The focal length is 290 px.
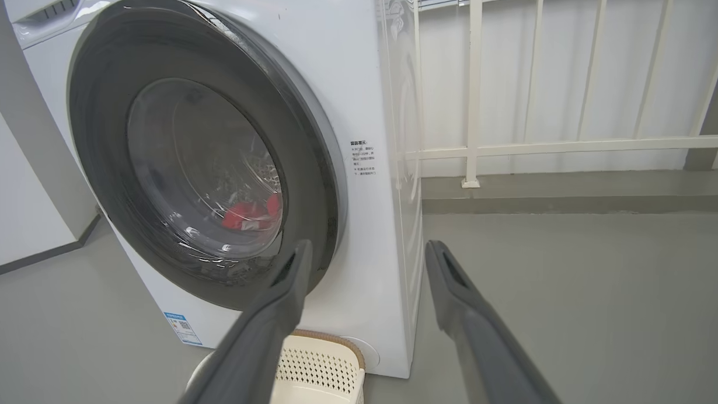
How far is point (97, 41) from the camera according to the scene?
362 millimetres

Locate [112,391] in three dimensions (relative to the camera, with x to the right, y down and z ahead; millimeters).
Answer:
(-613, 468, 643)

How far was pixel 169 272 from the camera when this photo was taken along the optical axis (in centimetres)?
54.5

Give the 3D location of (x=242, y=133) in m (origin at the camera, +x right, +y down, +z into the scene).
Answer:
(-0.203, -0.117, 0.505)

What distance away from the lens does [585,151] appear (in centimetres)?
116.8

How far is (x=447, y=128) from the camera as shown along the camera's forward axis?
137.6 cm

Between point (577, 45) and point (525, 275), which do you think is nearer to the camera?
point (525, 275)

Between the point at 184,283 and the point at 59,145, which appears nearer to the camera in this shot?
the point at 184,283

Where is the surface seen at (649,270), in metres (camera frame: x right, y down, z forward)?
(0.836, 0.195, 0.779)

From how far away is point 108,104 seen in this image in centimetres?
43.2

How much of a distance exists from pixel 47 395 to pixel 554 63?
77.06 inches

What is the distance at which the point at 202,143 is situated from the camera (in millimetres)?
541

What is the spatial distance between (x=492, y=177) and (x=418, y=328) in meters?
0.970

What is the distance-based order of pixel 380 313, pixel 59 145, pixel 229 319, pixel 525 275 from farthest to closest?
pixel 59 145
pixel 525 275
pixel 229 319
pixel 380 313

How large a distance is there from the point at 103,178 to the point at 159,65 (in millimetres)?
265

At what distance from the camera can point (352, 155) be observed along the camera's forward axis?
1.278ft

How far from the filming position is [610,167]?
127.8cm

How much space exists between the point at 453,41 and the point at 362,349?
1262 millimetres

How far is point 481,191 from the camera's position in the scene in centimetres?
127.5

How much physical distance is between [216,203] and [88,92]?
268mm

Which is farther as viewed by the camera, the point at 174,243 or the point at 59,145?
the point at 59,145

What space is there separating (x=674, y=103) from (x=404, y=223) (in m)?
1.290

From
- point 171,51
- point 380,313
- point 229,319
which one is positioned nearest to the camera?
point 171,51
